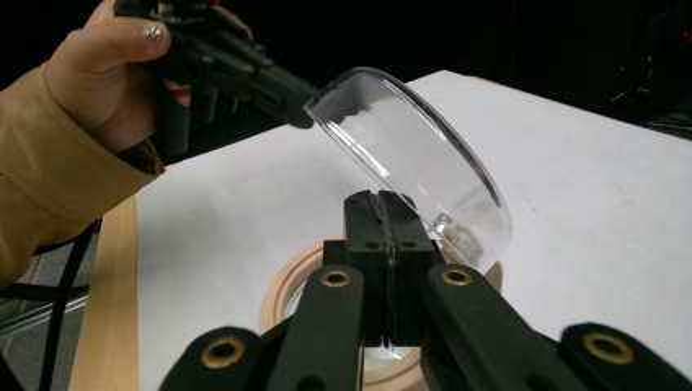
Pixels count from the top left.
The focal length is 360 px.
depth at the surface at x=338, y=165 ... 39.3 centimeters.
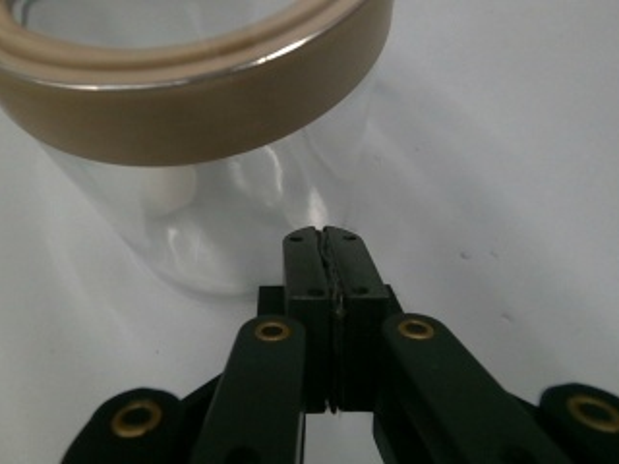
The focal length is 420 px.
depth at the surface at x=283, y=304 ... 8.6 centimeters.
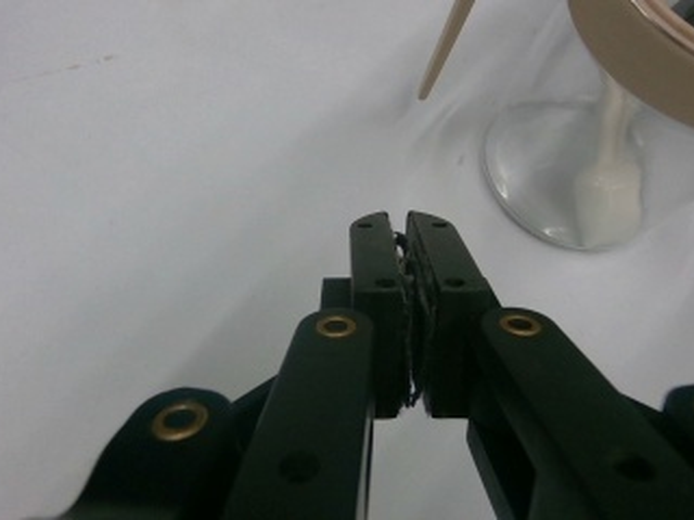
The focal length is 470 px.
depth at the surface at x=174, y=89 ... 19.9 centimeters.
